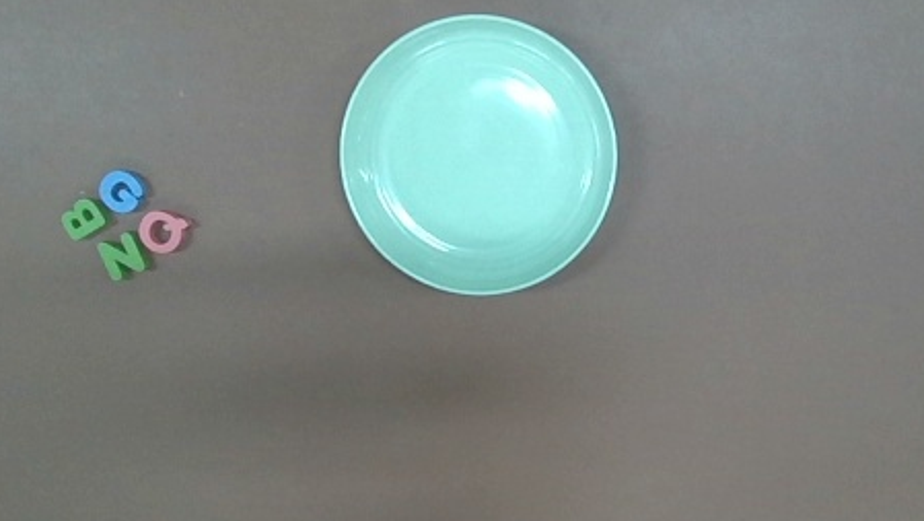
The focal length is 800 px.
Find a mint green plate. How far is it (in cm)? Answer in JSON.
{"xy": [476, 130], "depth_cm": 58.6}
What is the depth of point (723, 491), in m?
0.636
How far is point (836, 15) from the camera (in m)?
0.568
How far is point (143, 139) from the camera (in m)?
0.597
